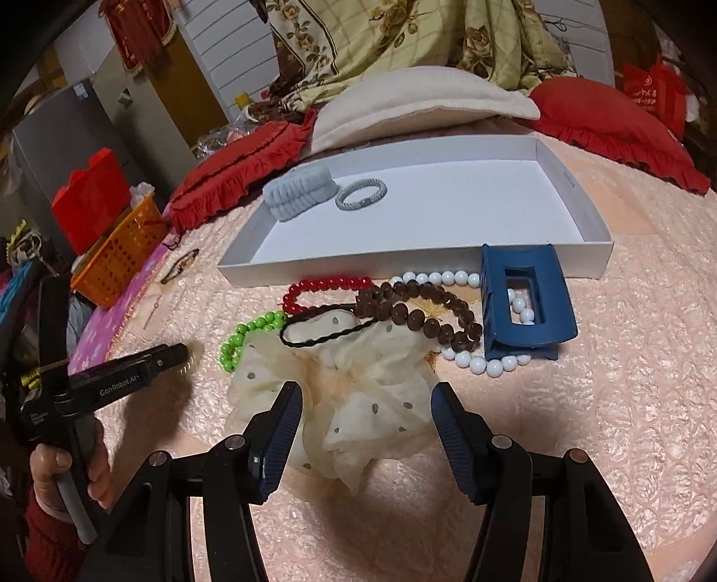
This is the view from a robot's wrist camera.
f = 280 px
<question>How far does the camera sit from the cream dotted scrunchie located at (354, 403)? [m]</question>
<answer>0.126 m from the camera.</answer>
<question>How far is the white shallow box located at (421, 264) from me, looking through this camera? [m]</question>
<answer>Depth: 0.183 m.</answer>
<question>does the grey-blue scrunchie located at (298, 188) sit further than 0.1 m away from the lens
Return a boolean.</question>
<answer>true</answer>
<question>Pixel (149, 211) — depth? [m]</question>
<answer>About 0.480 m.</answer>
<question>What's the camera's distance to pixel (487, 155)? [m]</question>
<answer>Roughly 0.270 m from the viewpoint.</answer>
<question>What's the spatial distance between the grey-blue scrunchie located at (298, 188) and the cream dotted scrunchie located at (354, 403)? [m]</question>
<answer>It's about 0.260 m.</answer>
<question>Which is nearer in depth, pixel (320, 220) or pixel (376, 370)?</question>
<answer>Pretty sure it's pixel (376, 370).</answer>
